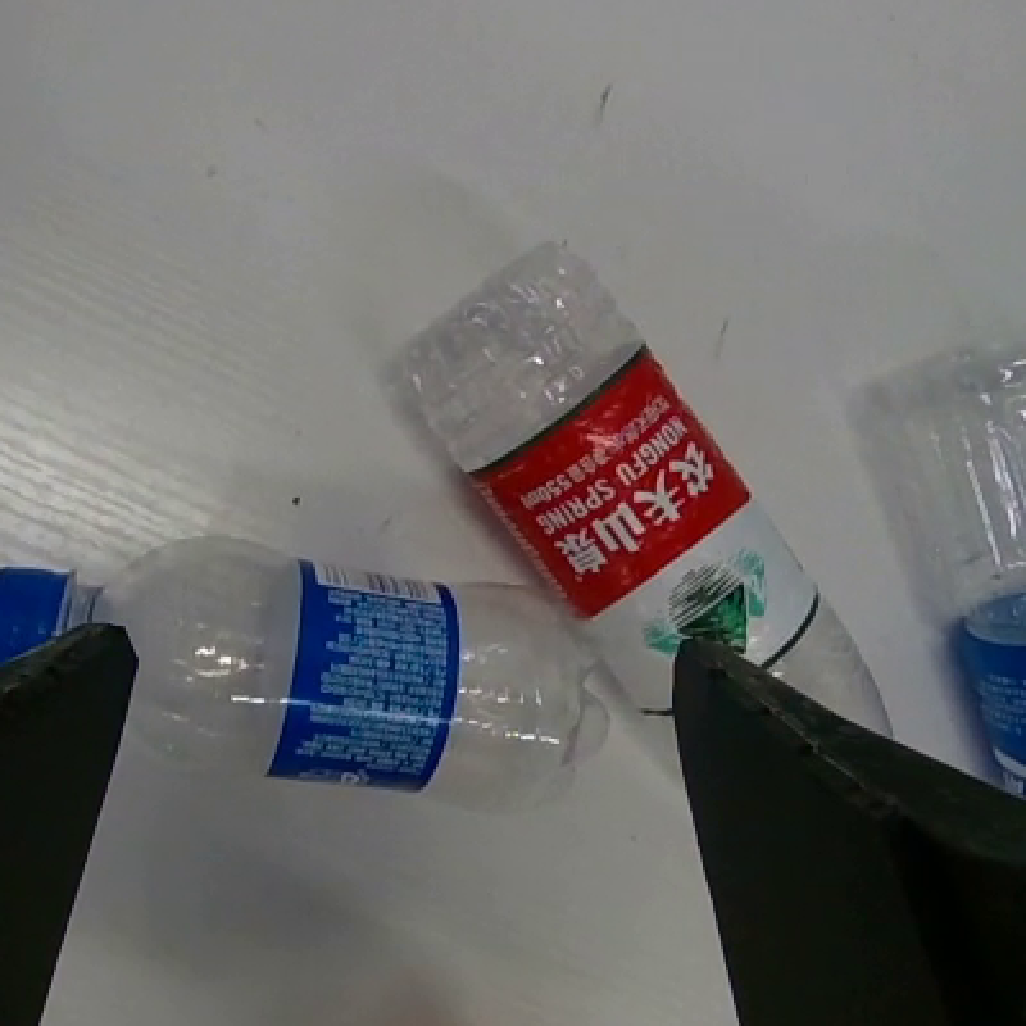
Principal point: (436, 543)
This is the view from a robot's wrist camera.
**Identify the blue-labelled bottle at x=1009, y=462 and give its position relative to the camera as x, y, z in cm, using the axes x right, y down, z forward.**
(19.0, -2.6, 33.1)

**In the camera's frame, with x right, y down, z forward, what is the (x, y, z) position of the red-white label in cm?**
(4.9, -1.5, 25.9)

